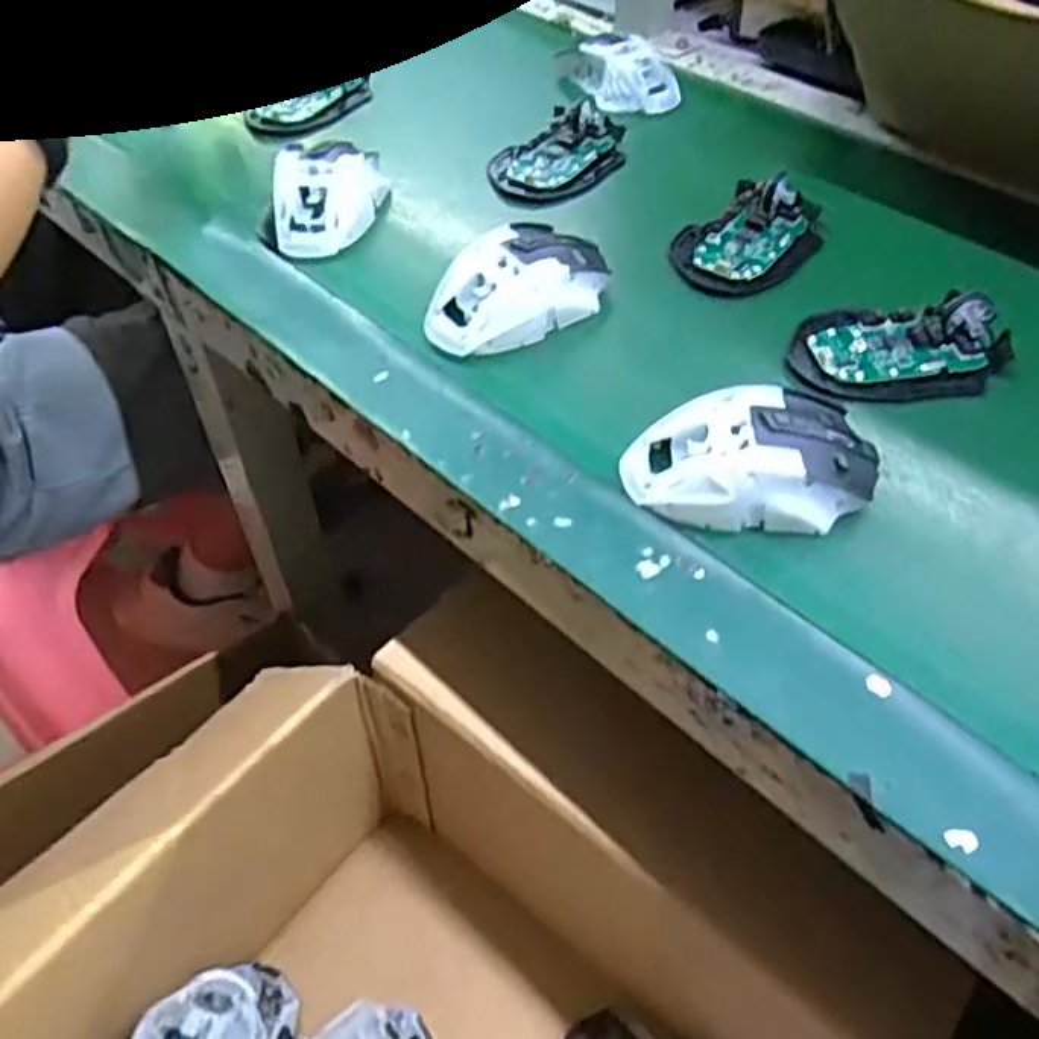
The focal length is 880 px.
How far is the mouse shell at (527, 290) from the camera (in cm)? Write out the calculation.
Endpoints: (423, 333), (598, 248)
Physical span ≈ 11.1 cm
Span in pixels = √((598 − 423)² + (333 − 248)²) = 195 px
Depth = focal length × physical span / span in pixels = 880 × 11.1 / 195 = 50.1 cm
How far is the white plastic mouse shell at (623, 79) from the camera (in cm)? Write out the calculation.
Endpoints: (565, 75), (675, 75)
Physical span ≈ 8.8 cm
Span in pixels = 675 − 565 = 110 px
Depth = focal length × physical span / span in pixels = 880 × 8.8 / 110 = 70.4 cm
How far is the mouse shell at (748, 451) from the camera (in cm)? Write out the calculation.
Endpoints: (618, 460), (879, 469)
Physical span ≈ 12.3 cm
Span in pixels = √((879 − 618)² + (469 − 460)²) = 261 px
Depth = focal length × physical span / span in pixels = 880 × 12.3 / 261 = 41.5 cm
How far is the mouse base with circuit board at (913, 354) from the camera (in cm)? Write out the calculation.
Endpoints: (787, 369), (1010, 332)
Physical span ≈ 12.1 cm
Span in pixels = √((1010 − 787)² + (369 − 332)²) = 226 px
Depth = focal length × physical span / span in pixels = 880 × 12.1 / 226 = 47.1 cm
